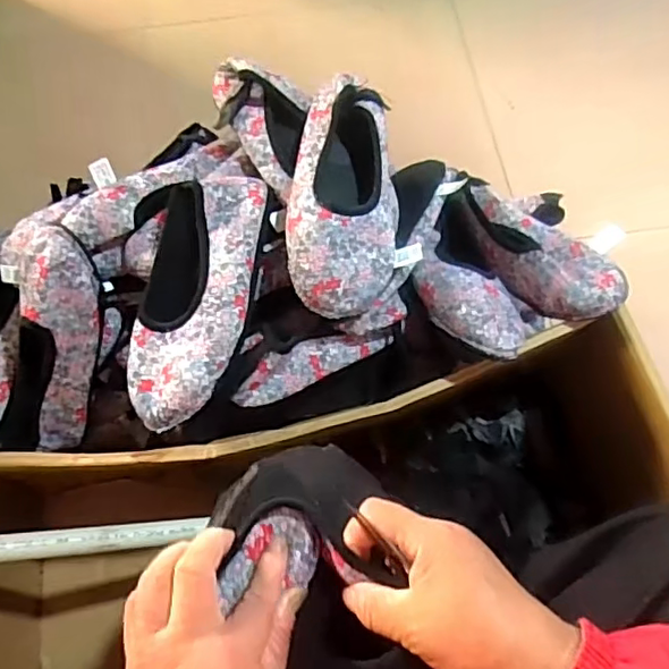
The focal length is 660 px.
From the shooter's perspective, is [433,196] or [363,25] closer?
[433,196]

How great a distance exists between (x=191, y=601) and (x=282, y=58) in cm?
117.4

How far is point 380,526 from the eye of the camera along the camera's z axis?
364 millimetres

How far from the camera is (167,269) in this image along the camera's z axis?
62.4 cm

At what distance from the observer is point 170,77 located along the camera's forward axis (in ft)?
4.278

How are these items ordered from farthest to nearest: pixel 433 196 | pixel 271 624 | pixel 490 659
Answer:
pixel 433 196
pixel 271 624
pixel 490 659

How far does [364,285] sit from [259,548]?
26.7cm

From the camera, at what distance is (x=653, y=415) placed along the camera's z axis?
0.632m

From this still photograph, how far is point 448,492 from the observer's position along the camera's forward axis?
78.7 centimetres

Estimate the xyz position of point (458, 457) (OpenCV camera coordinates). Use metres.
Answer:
(0.150, 0.149, 0.804)

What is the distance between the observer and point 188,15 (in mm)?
1354

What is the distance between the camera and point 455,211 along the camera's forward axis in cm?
74.7

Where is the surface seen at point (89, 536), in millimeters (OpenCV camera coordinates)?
(-239, 197, 645)

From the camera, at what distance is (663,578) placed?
17.56 inches

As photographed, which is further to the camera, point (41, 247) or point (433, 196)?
point (433, 196)

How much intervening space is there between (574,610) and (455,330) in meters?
0.250

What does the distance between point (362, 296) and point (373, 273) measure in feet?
0.077

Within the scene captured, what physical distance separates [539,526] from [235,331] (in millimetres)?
450

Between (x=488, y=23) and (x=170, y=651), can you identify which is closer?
(x=170, y=651)

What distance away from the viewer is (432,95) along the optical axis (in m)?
1.206

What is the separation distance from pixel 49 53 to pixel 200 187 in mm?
870

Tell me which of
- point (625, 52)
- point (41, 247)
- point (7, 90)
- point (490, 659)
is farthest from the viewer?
point (625, 52)

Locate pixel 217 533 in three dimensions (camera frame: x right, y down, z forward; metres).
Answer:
(-0.066, 0.111, 0.371)
